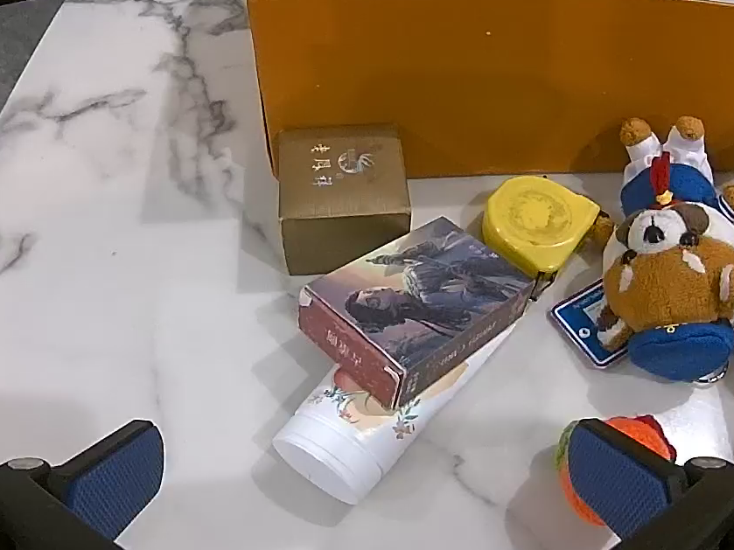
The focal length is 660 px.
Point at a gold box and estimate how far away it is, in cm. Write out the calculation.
Pixel: (344, 198)
Opposite edges: (277, 205), (409, 192)
Size in the image = sqrt((409 - 277)**2 + (205 - 192)**2) = 133 px
True size ~ 5.9 cm
Depth = focal length * true size / size in the image = 660 * 5.9 / 133 = 29.3 cm
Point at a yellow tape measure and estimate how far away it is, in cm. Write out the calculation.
Pixel: (536, 220)
Opposite edges: (491, 193), (577, 249)
Size in the image = sqrt((577 - 491)**2 + (249 - 193)**2) = 103 px
True size ~ 5.0 cm
Depth = focal length * true size / size in the image = 660 * 5.0 / 103 = 32.0 cm
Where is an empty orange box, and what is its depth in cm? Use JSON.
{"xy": [510, 89], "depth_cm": 30.1}
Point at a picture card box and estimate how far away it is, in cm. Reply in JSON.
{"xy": [414, 308], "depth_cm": 25.7}
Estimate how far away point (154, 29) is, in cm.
44.9
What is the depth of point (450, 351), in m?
0.25
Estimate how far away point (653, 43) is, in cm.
27.7
